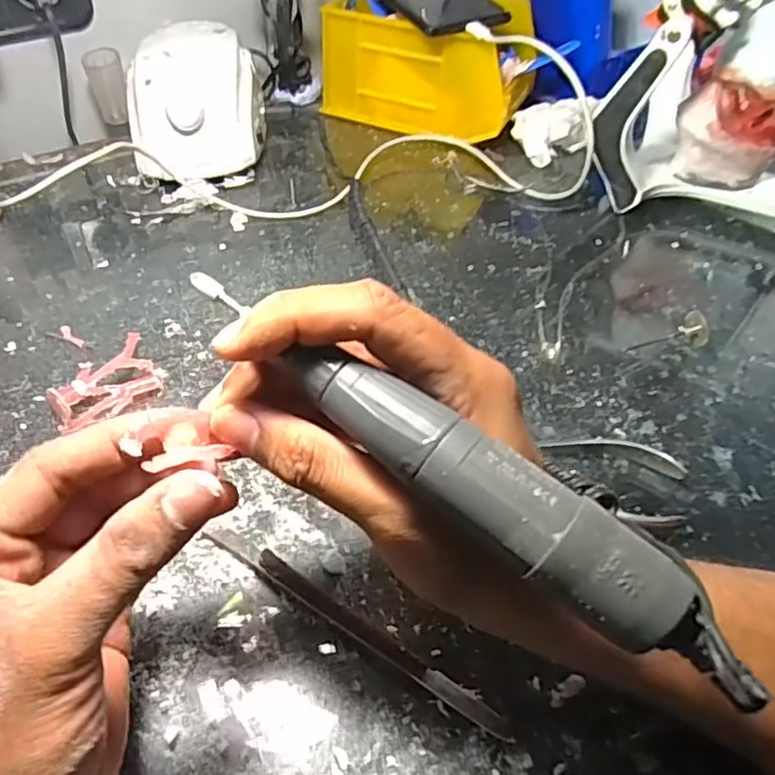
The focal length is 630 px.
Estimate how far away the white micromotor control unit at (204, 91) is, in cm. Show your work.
Edge pixels: (199, 21), (199, 181)
Real size ≈ 13.2 cm
Size in the image = 181 − 21 = 160 px
Distance from the camera = focal length × real size ÷ size in the image = 630 × 13.2 ÷ 160 = 52.0 cm
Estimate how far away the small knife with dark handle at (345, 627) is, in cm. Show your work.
Edge pixels: (216, 533), (513, 739)
Real size ≈ 16.1 cm
Size in the image = √((513 − 216)² + (739 − 533)²) = 361 px
Distance from the camera = focal length × real size ÷ size in the image = 630 × 16.1 ÷ 361 = 28.1 cm
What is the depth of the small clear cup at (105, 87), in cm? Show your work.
Edge pixels: (98, 47), (119, 128)
Real size ≈ 7.0 cm
Size in the image = √((119 − 98)² + (128 − 47)²) = 84 px
Distance from the camera = focal length × real size ÷ size in the image = 630 × 7.0 ÷ 84 = 52.5 cm
